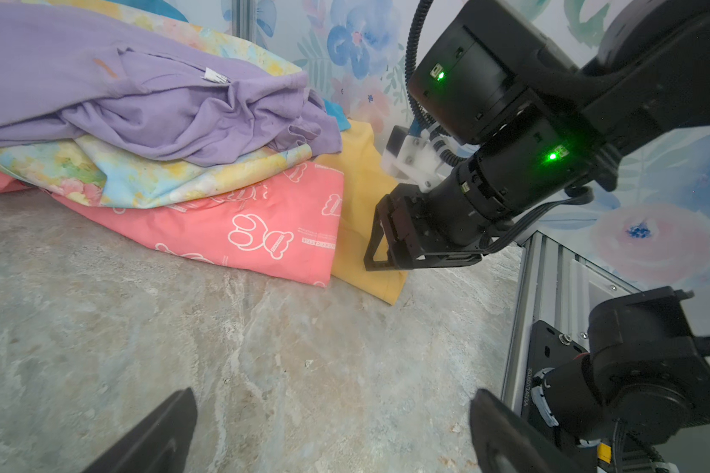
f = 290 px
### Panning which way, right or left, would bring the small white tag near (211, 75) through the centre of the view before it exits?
Left.

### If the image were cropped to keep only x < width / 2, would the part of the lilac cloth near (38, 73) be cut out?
No.

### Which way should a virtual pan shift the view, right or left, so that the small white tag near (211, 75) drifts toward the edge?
Right.

